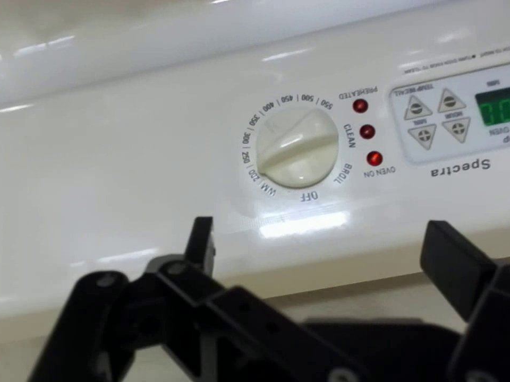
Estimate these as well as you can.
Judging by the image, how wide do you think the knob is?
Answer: 0.050 m
